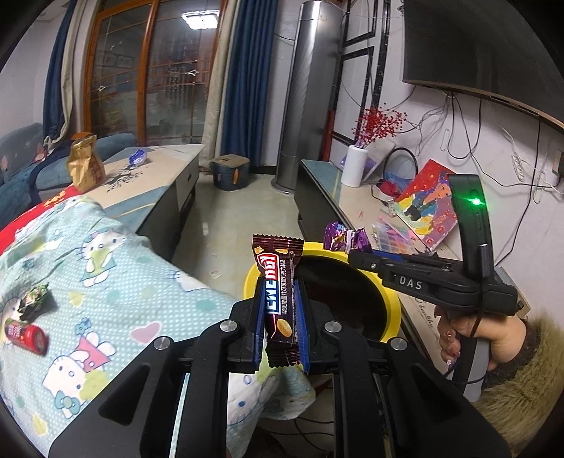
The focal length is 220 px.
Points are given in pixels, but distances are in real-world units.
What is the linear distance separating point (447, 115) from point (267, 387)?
1011 millimetres

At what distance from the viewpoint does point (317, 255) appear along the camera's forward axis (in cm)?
44.0

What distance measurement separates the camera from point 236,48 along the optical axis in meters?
1.343

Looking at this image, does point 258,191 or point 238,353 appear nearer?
point 238,353

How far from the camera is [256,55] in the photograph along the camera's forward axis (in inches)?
55.55

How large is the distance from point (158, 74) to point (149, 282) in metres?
2.470

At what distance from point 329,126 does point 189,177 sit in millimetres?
1249

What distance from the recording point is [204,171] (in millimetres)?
1989

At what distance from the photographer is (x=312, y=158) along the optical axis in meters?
1.802

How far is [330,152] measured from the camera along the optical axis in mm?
1818

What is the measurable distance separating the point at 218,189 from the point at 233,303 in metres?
1.676

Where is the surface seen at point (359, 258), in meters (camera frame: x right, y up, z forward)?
(0.082, -0.028, 0.215)

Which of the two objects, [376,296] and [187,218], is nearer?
[376,296]

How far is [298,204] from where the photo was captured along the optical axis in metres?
1.341

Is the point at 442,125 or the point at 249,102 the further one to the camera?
the point at 249,102

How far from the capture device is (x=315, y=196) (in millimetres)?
1025

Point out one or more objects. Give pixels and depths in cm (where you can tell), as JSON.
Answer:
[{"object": "dark crumpled wrapper", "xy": [35, 303]}, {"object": "small red can", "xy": [26, 336]}, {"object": "brown chocolate bar wrapper", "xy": [278, 292], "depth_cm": 10.9}, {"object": "Hello Kitty bedspread", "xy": [116, 282], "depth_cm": 21.8}]

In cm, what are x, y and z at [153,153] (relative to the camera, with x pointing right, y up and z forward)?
(-83.3, 50.9, 117.7)
